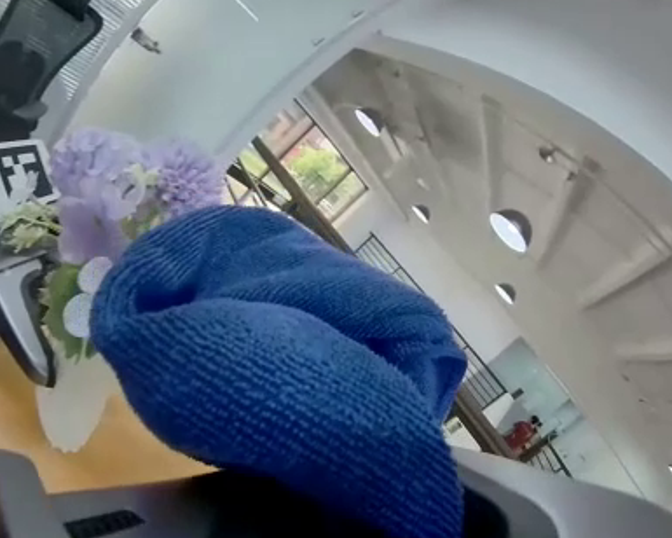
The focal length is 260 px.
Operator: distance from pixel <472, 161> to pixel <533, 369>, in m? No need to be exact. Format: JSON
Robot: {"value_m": 5.1}
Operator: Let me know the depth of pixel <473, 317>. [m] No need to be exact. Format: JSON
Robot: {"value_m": 5.7}
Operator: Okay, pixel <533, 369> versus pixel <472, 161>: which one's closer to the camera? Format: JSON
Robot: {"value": "pixel <472, 161>"}
